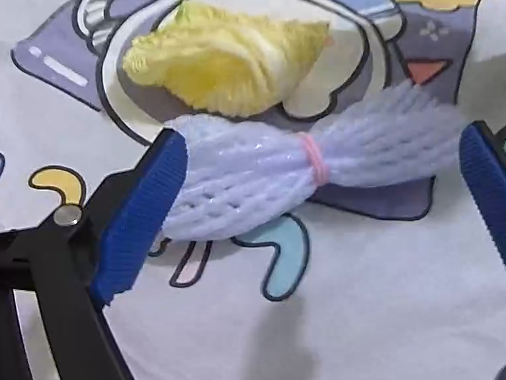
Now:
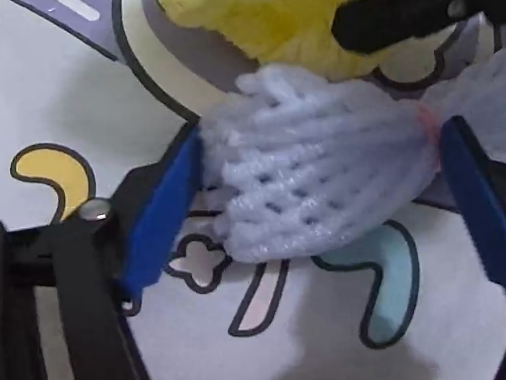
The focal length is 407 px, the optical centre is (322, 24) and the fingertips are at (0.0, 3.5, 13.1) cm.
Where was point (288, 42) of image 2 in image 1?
[210, 91]
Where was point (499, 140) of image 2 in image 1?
[366, 163]
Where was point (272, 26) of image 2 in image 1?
[198, 81]
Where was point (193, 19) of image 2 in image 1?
[147, 79]
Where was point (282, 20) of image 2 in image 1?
[204, 77]
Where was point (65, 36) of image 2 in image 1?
[64, 96]
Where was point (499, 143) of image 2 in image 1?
[366, 166]
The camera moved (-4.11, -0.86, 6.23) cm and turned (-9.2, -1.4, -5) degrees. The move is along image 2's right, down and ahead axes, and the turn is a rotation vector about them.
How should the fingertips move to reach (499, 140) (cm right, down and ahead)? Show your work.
Match in image 1: (366, 163)
Lens distortion: too large to triangulate
Depth: about 12.1 cm
Right of the camera: about 5.8 cm
Down from the camera: about 3.8 cm
Offset = (right, down, depth) - fingertips = (5.8, 3.8, 12.1) - (0.0, 3.5, 13.1) = (5.8, 0.3, -1.0) cm
Between the fingers? no
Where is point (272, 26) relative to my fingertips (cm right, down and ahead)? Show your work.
Match in image 1: (198, 81)
Lens distortion: too large to triangulate
Depth: about 13.6 cm
Right of the camera = (x - centre x) * depth / focal length = (272 - 322) * 13.6 / 407 = -1.7 cm
Down from the camera = (y - centre y) * depth / focal length = (26 - 24) * 13.6 / 407 = 0.1 cm
Offset = (right, down, depth) - fingertips = (-1.7, 0.1, 13.6) - (0.0, 3.5, 13.1) = (-1.7, -3.4, 0.5) cm
Between the fingers? no
